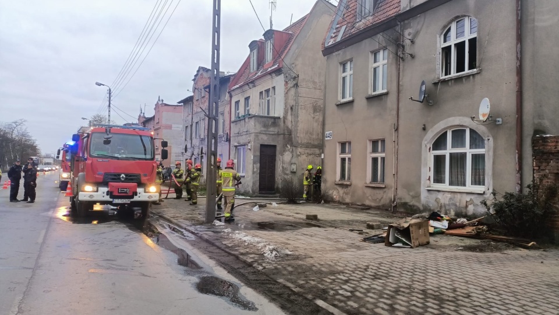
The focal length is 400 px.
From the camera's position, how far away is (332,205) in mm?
16234

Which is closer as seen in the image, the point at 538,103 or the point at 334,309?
the point at 334,309

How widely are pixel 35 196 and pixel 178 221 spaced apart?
8930 millimetres

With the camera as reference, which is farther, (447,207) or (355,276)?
(447,207)

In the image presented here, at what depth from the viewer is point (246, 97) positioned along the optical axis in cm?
2667

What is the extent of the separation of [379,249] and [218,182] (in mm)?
6949

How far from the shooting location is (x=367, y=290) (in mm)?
5258

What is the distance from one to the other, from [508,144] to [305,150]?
44.3 feet

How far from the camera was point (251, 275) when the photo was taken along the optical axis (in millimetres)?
6090

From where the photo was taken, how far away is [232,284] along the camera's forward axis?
18.4 feet

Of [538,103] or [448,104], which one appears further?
[448,104]

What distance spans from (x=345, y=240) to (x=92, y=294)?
5382 mm

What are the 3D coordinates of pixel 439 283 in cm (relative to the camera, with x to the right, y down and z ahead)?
(223, 175, 555)

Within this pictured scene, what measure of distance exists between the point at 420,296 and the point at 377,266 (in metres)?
1.46

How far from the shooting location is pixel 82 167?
12125 millimetres

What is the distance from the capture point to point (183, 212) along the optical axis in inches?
542

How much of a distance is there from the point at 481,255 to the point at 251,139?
1571 centimetres

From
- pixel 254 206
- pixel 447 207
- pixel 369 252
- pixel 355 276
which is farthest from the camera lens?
pixel 254 206

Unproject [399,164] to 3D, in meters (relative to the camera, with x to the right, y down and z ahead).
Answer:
(3.98, 0.24, 13.21)

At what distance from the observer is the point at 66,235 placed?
8.91 metres

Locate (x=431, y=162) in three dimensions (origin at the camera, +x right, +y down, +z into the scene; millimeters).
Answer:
(4627, 150, 12070)

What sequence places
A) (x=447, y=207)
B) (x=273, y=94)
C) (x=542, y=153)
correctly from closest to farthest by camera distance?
(x=542, y=153)
(x=447, y=207)
(x=273, y=94)

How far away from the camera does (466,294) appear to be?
199 inches
